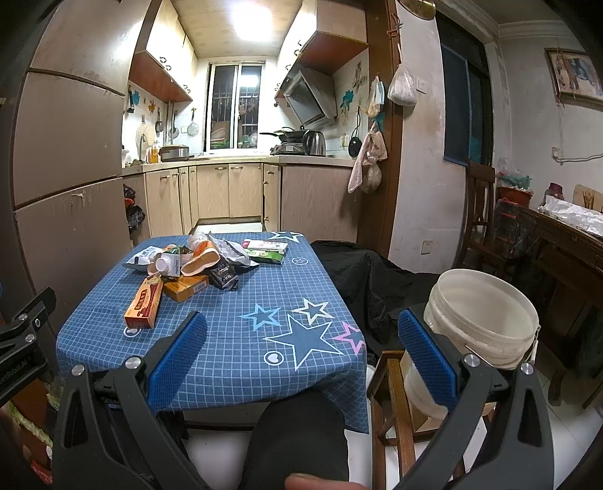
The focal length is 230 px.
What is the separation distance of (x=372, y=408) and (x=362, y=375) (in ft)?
1.684

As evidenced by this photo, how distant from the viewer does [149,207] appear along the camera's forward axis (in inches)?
44.84

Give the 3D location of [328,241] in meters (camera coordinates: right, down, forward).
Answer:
(0.140, -0.043, 1.333)

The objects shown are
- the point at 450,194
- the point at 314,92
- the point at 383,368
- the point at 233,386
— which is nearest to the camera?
the point at 233,386

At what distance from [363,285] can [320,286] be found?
589mm

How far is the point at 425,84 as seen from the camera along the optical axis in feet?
3.024

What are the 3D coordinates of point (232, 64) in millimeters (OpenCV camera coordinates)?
(-980, -2528, 2311)

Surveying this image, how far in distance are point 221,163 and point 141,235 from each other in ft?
5.245

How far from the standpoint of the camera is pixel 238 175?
2.531 meters

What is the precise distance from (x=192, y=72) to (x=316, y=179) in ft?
8.134

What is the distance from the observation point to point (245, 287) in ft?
1.495

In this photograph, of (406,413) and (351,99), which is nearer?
(406,413)

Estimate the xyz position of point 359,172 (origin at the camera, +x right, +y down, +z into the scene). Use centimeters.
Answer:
(29.2, -40.3, 114.8)

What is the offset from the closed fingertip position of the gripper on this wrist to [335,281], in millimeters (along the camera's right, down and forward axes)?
(141, 110, 884)

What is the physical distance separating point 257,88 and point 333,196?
244.5 cm

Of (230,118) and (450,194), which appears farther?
(230,118)

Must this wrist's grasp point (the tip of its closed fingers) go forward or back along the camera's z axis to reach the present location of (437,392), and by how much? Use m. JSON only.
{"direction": "back", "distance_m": 0.063}

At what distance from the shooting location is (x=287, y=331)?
346 millimetres

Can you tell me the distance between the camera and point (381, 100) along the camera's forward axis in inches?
38.28

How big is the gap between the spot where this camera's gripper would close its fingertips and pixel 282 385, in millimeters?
200

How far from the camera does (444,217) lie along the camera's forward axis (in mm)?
1277

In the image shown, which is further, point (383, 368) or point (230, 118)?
point (230, 118)

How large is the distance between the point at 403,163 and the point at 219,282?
3.486 feet

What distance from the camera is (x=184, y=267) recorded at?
16.70 inches

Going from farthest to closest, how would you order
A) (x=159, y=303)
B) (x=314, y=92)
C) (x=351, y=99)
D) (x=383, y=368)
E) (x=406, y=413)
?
(x=314, y=92)
(x=351, y=99)
(x=383, y=368)
(x=406, y=413)
(x=159, y=303)

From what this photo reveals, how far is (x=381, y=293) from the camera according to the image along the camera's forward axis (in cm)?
100.2

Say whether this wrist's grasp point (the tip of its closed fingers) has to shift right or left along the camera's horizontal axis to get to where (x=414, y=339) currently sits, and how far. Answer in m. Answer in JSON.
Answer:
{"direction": "right", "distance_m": 0.051}
